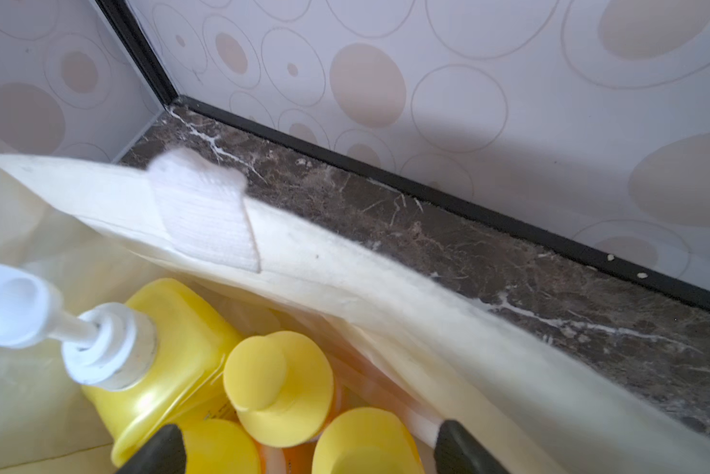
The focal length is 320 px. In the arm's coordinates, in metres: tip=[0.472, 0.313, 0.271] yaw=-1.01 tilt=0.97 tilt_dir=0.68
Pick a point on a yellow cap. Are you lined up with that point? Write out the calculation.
Yellow cap: at (280, 387)
Spot straight below the gripper: (355, 444)
Offset right in the picture ~ -0.016 m
Offset up in the picture ~ 0.017 m
Picture right, in the arm's axes = (cos(yaw), sin(yaw)) = (cos(-1.01), sin(-1.01)) = (0.532, -0.847)
Picture up, in the arm's axes = (-sin(yaw), cos(yaw)) = (0.847, 0.532)
Move = offset right * picture right + offset up * picture up = -0.016 * (0.532, -0.847) + 0.017 * (0.847, 0.532) = (0.006, 0.023) m
Target = tip + move = (0.472, 0.313) + (0.006, 0.023) = (0.478, 0.336) m
Length of the move = sqrt(0.006**2 + 0.023**2) = 0.024 m
Lined up (within 0.02 m)? 0.024 >= 0.02, so no
